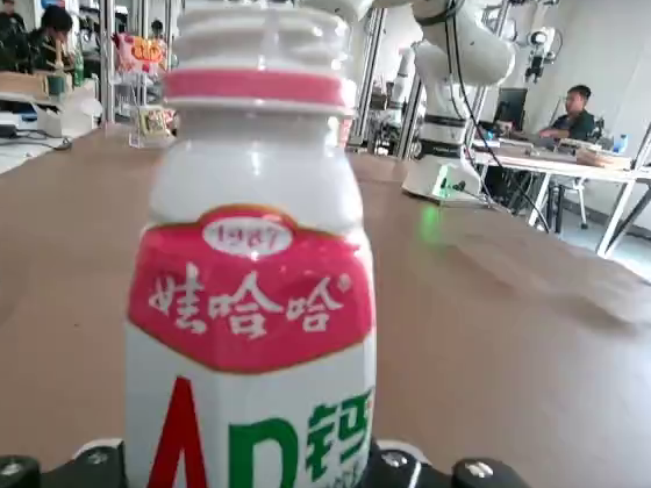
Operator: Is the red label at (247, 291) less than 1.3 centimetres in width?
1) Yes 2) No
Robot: 2
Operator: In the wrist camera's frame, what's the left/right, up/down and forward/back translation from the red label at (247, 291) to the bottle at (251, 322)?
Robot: 0.1 centimetres to the right, 0.6 centimetres down, 0.1 centimetres forward
